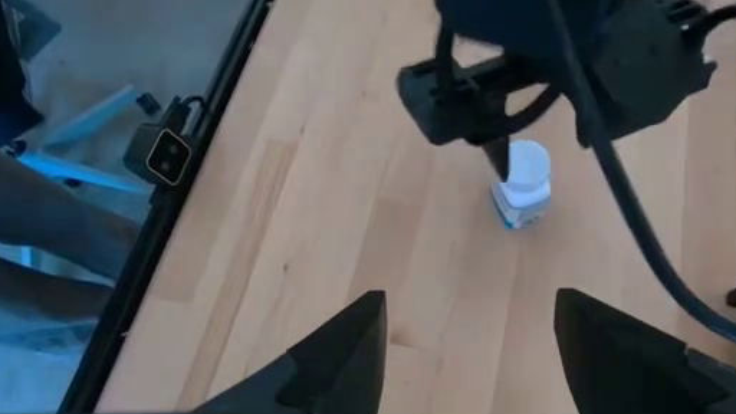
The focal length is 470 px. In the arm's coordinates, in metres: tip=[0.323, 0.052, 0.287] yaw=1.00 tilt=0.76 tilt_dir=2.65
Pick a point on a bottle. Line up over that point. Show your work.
Bottle: pixel (519, 193)
Where the gripper would land: (475, 395)
Error right in the picture ≈ 0.040 m
Error up in the picture ≈ 0.148 m
Picture right, in the arm's axes = (cos(yaw), sin(yaw)) = (cos(1.00), sin(1.00)) = (0.540, 0.841)
Picture up, in the arm's axes = (-sin(yaw), cos(yaw)) = (-0.841, 0.540)
Move = error right × picture right + error up × picture up = 0.040 × (0.540, 0.841) + 0.148 × (-0.841, 0.540) = (-0.103, 0.114) m
Goal = tip + move = (0.323, 0.052) + (-0.103, 0.114) = (0.220, 0.166) m
Distance to move = √((-0.103)² + 0.114²) = 0.154 m
Lined up already (within 0.02 m)? 0.154 ≥ 0.02, so no
